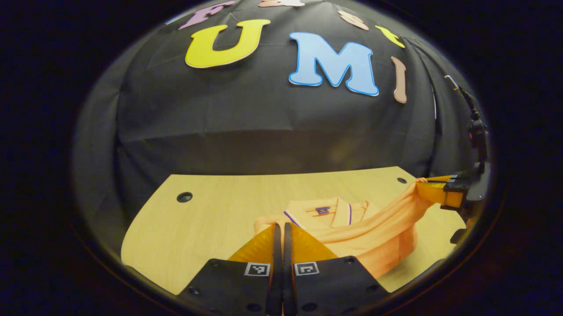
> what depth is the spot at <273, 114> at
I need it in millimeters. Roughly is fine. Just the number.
419
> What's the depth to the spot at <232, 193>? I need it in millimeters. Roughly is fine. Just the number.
398
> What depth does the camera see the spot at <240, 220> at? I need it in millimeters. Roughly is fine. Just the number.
299
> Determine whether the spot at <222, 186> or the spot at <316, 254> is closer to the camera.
spot at <316, 254>
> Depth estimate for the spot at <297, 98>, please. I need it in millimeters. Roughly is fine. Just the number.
407
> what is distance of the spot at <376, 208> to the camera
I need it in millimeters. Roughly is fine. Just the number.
305
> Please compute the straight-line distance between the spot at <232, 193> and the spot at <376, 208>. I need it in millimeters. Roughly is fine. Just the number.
426
